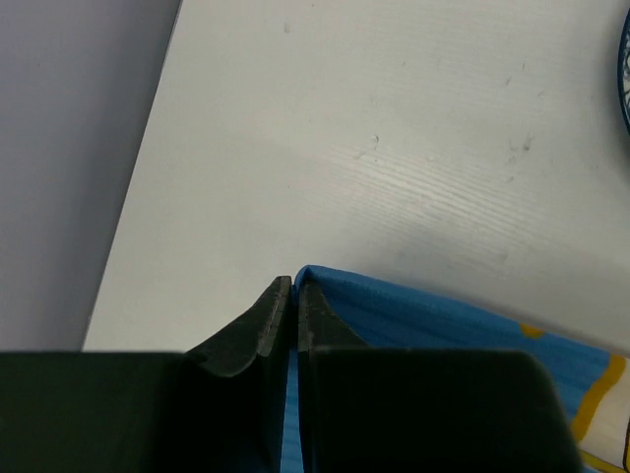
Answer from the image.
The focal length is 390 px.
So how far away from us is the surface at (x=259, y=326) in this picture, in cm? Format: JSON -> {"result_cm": 9.5}
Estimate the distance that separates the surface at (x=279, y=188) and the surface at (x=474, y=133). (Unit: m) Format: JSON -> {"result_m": 0.140}
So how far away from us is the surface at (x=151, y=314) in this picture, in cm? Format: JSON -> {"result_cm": 32.2}
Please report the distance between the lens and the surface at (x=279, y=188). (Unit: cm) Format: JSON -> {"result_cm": 28.8}
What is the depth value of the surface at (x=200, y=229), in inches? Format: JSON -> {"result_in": 12.1}
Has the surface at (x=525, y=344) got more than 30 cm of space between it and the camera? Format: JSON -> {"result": false}
